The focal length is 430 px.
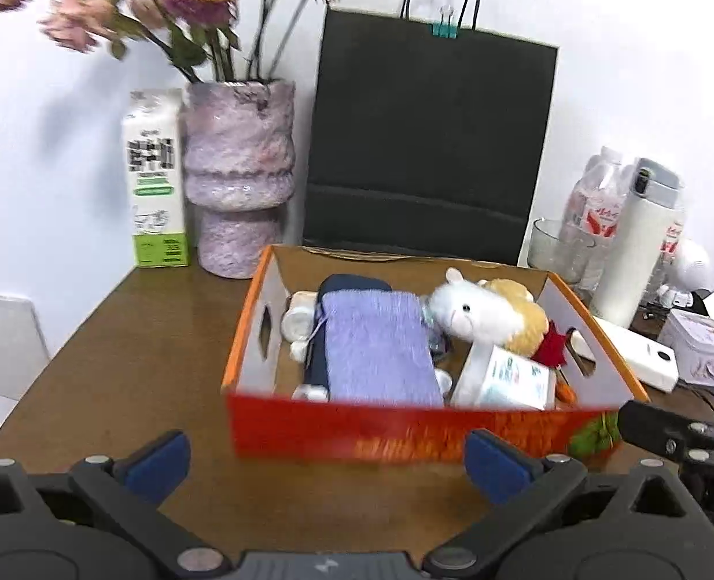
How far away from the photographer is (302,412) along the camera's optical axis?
0.260m

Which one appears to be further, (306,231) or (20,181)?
(20,181)

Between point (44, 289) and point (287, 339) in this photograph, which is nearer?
point (287, 339)

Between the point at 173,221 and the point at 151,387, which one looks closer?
the point at 151,387

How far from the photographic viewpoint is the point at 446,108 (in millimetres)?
423

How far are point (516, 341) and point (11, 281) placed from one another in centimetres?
90.5

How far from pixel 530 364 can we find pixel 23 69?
0.825 meters

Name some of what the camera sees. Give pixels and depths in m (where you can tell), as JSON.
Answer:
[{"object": "clear plastic tub", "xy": [512, 383]}, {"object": "fuzzy lilac pouch", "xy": [376, 348], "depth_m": 0.350}, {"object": "plush alpaca", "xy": [483, 313], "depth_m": 0.366}, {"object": "brown wooden desk", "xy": [142, 357], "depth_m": 0.375}, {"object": "orange cardboard box", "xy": [390, 435], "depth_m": 0.275}]

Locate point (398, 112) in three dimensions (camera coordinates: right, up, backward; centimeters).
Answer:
(4.6, 18.8, -42.8)

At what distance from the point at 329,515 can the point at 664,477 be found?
9.23 inches

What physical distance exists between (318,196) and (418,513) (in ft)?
1.104

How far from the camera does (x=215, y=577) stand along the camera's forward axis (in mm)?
51

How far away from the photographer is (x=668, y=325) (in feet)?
1.514

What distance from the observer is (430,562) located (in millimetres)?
57

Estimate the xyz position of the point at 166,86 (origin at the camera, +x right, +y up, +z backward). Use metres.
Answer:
(-0.257, 0.290, -0.512)

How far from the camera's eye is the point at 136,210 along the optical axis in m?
0.490

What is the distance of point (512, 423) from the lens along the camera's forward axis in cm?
27.4

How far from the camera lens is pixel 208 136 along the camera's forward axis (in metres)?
0.427
